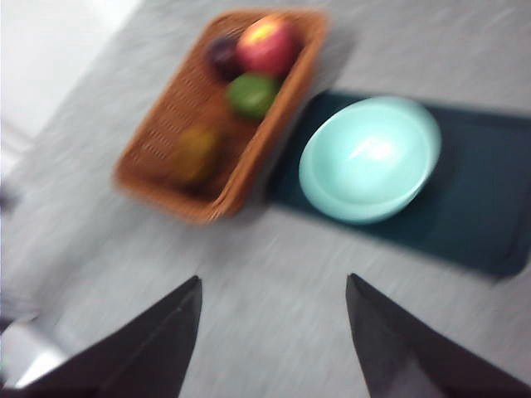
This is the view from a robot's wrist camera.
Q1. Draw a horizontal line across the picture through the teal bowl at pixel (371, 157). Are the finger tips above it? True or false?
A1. False.

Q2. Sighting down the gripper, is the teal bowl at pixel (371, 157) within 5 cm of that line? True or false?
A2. False.

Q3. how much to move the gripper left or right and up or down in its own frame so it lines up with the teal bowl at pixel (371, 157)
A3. Right 10.8 cm / down 3.4 cm.

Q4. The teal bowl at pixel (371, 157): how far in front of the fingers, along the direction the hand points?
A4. About 29.3 cm.

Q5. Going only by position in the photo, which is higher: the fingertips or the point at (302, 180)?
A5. The point at (302, 180).

